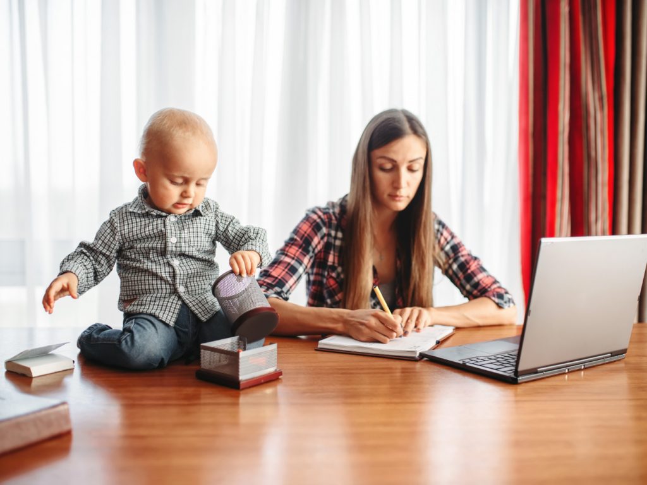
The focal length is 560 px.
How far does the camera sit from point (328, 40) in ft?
8.09

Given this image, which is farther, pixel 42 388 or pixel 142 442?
pixel 42 388

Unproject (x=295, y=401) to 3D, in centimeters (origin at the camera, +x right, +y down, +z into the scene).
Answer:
(-4, 24, 86)

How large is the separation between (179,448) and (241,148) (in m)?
1.88

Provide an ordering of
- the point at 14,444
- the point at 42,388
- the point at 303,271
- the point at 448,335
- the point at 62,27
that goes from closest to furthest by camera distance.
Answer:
the point at 14,444
the point at 42,388
the point at 448,335
the point at 303,271
the point at 62,27

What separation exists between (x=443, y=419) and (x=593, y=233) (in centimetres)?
204

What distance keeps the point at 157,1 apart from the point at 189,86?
382mm

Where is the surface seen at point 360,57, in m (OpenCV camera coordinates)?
(0.16, -0.81, 2.48)

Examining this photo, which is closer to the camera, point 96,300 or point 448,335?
point 448,335

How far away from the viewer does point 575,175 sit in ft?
8.54

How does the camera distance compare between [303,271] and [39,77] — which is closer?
[303,271]

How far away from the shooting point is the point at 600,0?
97.1 inches

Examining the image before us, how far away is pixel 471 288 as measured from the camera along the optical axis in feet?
5.88

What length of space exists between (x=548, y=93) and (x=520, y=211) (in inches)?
21.3

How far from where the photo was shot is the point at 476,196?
8.59 feet

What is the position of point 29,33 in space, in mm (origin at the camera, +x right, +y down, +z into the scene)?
(-1210, -859, 2318)

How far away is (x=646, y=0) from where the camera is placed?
2.44 meters

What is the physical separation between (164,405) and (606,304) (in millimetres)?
817

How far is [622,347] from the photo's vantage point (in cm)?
117

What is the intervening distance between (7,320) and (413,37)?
2152 mm

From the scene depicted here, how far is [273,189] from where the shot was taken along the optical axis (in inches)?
97.6

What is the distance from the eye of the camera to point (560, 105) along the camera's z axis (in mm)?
2516

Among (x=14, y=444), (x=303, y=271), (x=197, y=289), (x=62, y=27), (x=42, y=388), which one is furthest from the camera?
(x=62, y=27)
